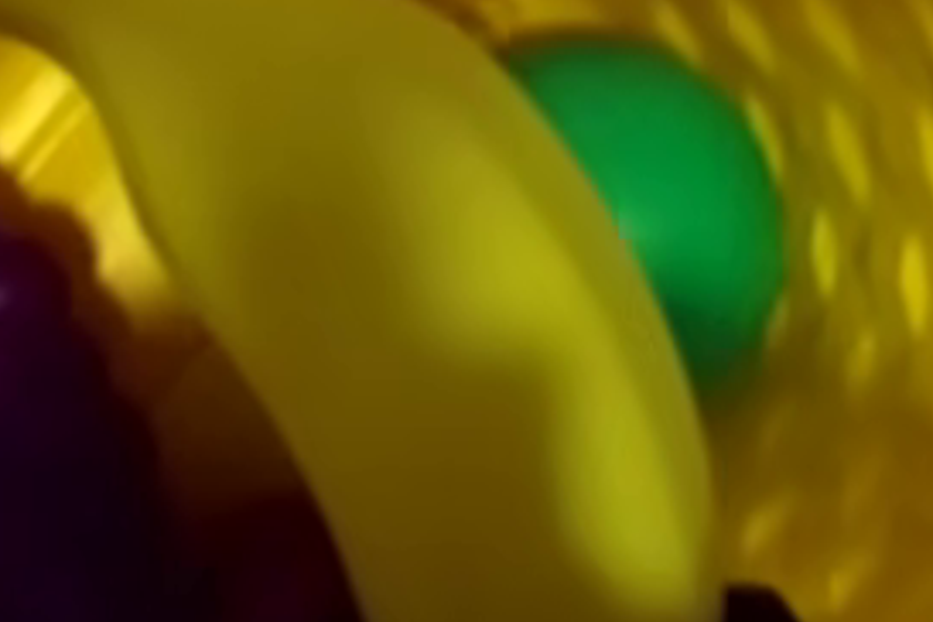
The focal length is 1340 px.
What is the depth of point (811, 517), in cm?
21.0
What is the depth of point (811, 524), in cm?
20.9
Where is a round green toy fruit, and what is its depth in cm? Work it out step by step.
Location: (654, 131)
Opposite edges: (593, 39), (765, 327)
Apparent size = sqrt((765 - 593)^2 + (327 - 39)^2) = 335 px
Real size: about 5.4 cm
Distance = focal length * real size / apparent size = 1340 * 5.4 / 335 = 21.6 cm
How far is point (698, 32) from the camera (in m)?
0.208
